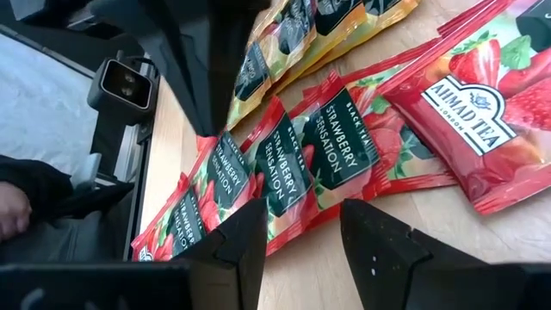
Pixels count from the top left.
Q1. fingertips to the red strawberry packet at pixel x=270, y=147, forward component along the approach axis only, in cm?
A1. around 3.7 cm

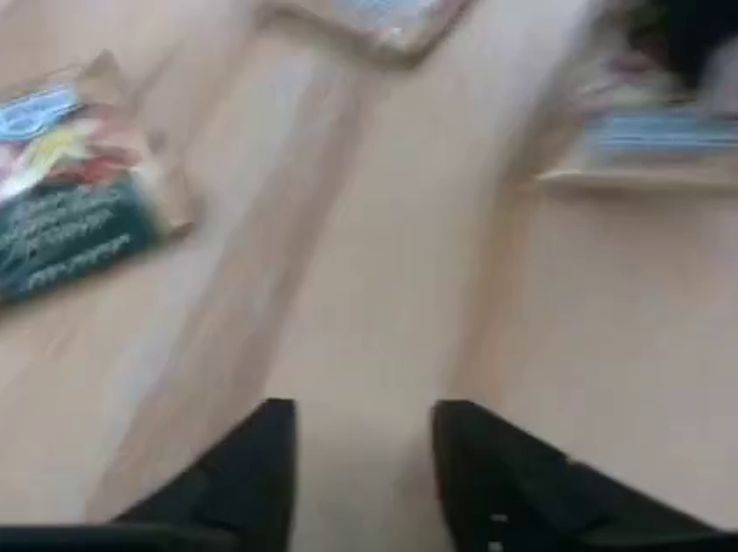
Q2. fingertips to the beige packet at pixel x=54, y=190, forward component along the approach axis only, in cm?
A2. around 5.1 cm

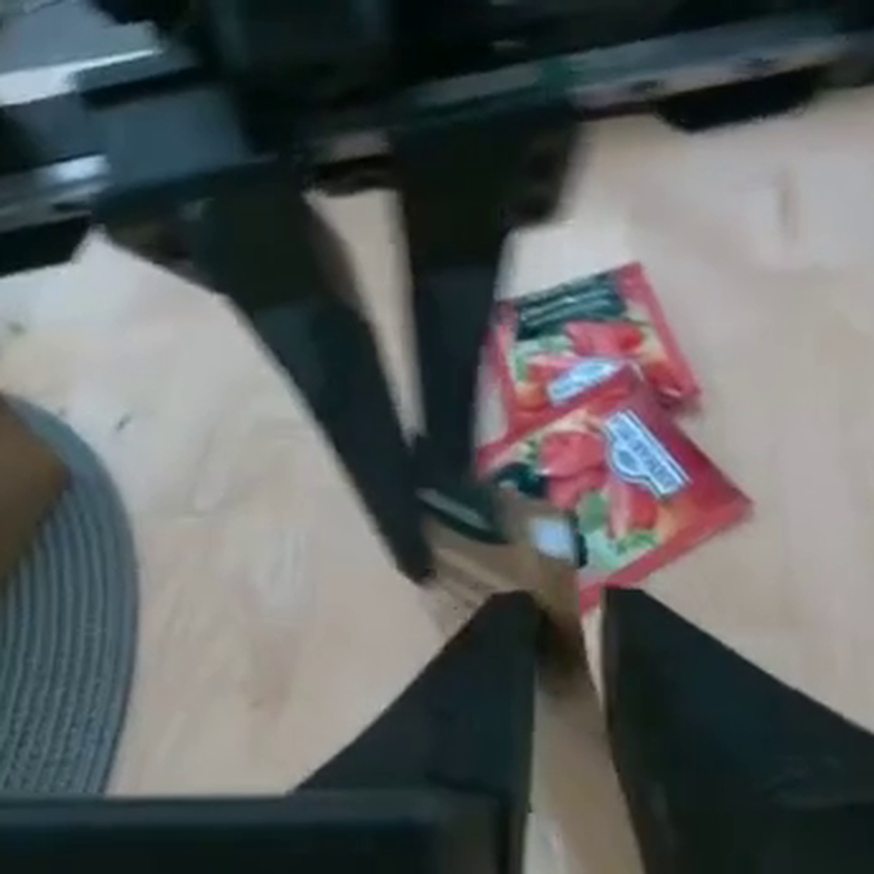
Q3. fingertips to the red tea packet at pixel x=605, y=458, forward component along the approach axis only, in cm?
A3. around 15.6 cm

